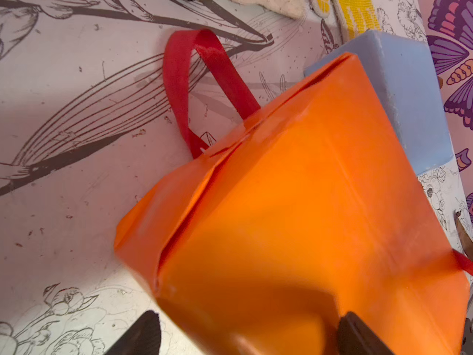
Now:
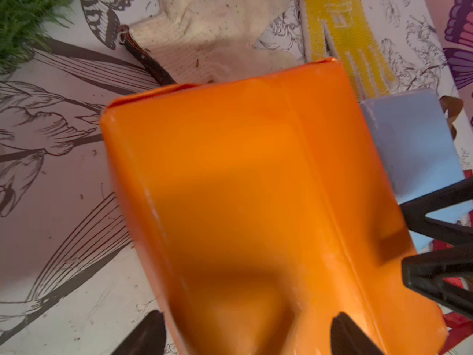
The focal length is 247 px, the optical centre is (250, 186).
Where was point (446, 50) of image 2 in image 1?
[429, 37]
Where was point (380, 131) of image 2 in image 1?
[386, 60]
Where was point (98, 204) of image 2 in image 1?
[99, 82]
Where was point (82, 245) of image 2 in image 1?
[79, 120]
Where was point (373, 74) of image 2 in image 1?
hidden
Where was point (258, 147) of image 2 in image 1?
moved
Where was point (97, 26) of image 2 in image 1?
out of view
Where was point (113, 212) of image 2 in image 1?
[114, 94]
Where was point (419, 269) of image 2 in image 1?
moved
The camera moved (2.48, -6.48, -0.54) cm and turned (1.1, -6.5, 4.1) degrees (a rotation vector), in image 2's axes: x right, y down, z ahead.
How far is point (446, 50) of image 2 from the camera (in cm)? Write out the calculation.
In image 1: (429, 37)
Lens distortion: small, but non-square pixels can throw off triangulation
Depth ≈ 51.6 cm
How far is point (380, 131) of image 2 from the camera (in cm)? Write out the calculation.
In image 1: (386, 60)
Lens distortion: small, but non-square pixels can throw off triangulation
Depth ≈ 20.9 cm
